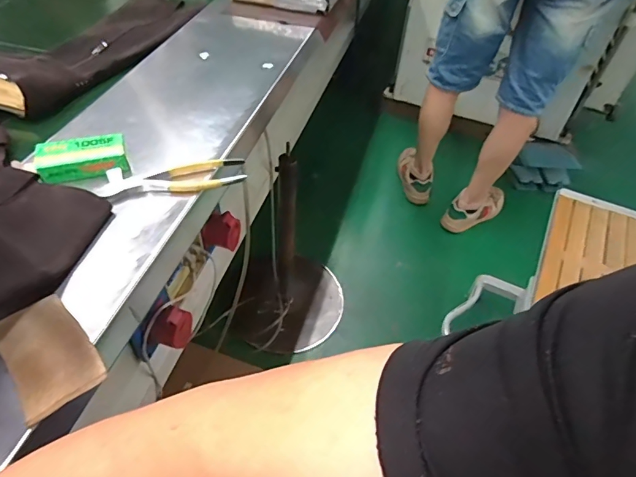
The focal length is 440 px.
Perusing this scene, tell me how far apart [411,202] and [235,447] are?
1.46 metres

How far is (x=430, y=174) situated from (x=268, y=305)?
71.7 centimetres

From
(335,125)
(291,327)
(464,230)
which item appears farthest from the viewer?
(335,125)

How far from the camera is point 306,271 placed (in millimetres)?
1311

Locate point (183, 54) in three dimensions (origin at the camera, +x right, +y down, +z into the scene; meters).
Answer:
(-0.240, -0.327, 0.775)

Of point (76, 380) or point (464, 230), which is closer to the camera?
point (76, 380)

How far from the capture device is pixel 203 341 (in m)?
1.14

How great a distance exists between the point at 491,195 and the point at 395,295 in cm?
46.9

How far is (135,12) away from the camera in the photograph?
97.4 cm

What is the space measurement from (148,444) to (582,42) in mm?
1278

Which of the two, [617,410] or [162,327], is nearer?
[617,410]

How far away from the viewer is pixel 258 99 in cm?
68.1

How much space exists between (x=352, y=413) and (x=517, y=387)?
0.06m

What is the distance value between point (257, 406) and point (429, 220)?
135.9 cm

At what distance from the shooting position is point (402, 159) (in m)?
1.71

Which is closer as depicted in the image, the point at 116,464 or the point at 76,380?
the point at 116,464

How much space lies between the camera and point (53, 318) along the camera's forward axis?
40.9 centimetres

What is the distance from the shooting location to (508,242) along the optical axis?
154.7 centimetres

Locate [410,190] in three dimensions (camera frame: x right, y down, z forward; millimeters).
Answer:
(325, -168, 1586)

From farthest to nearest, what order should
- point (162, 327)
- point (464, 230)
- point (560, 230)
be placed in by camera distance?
point (464, 230) → point (560, 230) → point (162, 327)

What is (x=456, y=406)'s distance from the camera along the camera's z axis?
168 millimetres

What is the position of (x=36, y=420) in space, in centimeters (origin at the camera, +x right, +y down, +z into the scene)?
(-23.0, 14.9, 34.8)

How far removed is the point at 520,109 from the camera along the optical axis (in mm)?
1202
